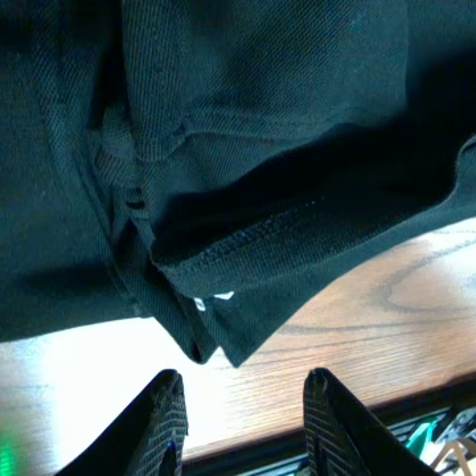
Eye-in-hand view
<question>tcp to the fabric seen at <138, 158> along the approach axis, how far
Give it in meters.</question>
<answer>0.062 meters.</answer>
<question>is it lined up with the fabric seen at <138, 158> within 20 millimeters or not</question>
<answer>Nope.</answer>
